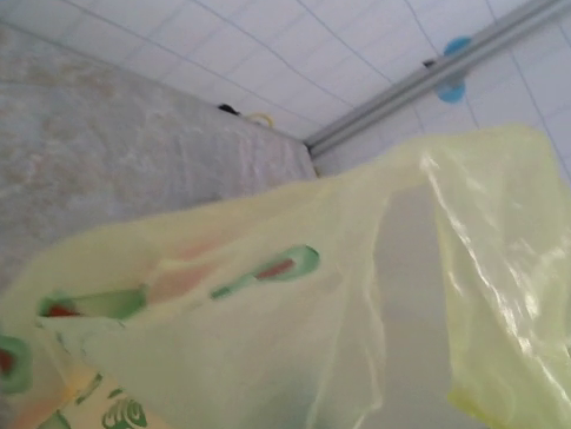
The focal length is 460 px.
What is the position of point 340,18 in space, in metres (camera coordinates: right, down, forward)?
(0.073, -0.260, 0.625)

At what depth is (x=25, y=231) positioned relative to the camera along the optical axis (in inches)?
14.58

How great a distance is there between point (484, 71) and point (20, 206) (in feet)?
2.347

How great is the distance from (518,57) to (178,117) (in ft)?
1.785

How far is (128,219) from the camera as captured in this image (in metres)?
0.465

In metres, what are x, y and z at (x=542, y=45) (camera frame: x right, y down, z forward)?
(0.398, -0.262, 0.730)

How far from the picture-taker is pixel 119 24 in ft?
1.693

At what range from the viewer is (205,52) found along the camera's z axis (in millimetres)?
602

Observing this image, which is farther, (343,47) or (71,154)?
(343,47)

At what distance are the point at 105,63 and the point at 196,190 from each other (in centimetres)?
18.7

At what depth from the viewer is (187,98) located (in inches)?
24.98

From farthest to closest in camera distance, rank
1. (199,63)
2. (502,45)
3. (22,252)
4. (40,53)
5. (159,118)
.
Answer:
1. (502,45)
2. (199,63)
3. (159,118)
4. (40,53)
5. (22,252)

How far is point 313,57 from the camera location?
685 mm

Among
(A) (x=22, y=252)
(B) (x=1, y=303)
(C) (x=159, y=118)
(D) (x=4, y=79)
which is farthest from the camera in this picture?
(C) (x=159, y=118)

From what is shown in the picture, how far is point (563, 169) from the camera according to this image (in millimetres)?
698

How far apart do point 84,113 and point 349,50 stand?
40.0 cm

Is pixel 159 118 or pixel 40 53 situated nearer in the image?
pixel 40 53

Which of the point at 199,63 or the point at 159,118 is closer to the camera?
the point at 159,118

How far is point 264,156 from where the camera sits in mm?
740

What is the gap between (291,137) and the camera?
893 mm

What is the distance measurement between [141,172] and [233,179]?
16.1 cm

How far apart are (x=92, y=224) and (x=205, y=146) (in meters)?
0.233

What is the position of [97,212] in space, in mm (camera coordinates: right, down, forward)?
(-180, -2, 436)
